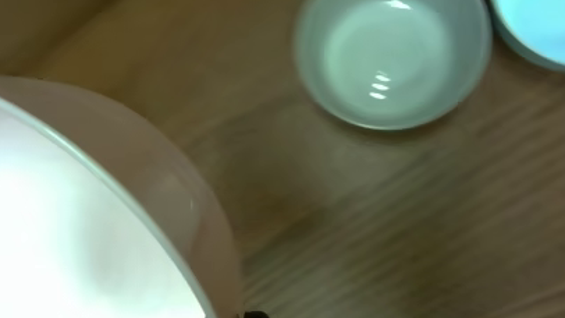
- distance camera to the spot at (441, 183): 0.344 m
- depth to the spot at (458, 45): 0.348 m
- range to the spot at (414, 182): 0.347 m
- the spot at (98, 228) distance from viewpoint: 0.147 m
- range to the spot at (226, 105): 0.380 m
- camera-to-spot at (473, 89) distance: 0.345 m
